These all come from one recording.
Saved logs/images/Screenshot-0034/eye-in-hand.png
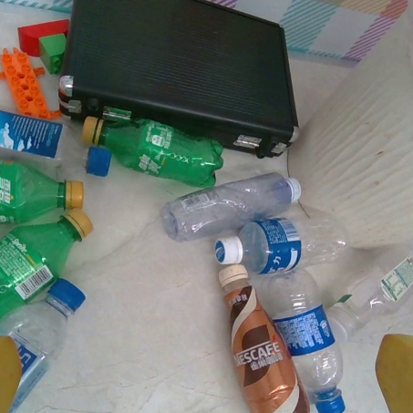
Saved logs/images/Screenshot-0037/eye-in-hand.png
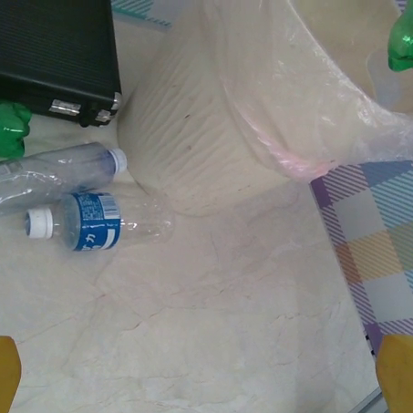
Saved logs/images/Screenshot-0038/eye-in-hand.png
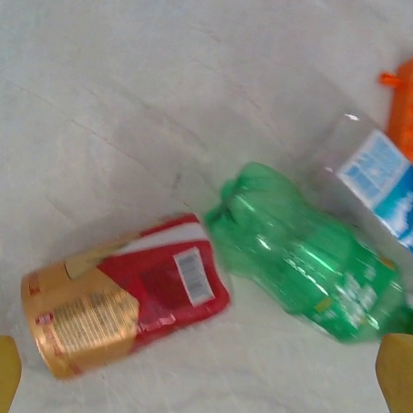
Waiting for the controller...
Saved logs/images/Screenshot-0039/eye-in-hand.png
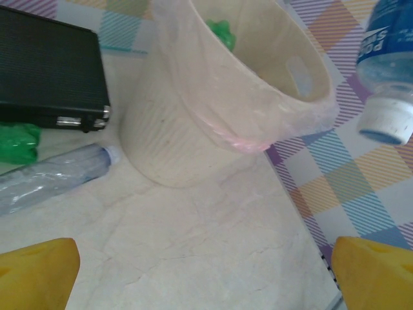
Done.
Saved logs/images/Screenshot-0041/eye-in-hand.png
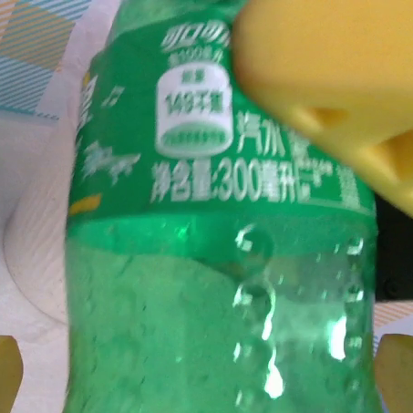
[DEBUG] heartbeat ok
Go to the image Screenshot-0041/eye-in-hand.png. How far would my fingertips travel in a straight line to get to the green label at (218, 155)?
Around 6.0cm, I'd say.
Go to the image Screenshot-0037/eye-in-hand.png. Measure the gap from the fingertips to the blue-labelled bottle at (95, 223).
My estimate: 29.5cm.
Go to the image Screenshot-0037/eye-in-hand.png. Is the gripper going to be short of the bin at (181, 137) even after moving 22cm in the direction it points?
Yes
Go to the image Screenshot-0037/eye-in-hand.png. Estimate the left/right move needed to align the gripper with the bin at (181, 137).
About 1.4cm left.
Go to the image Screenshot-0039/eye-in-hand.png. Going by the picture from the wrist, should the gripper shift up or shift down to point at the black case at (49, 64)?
Go up.
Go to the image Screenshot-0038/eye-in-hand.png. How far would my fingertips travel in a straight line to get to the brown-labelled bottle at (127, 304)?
roughly 7.5cm
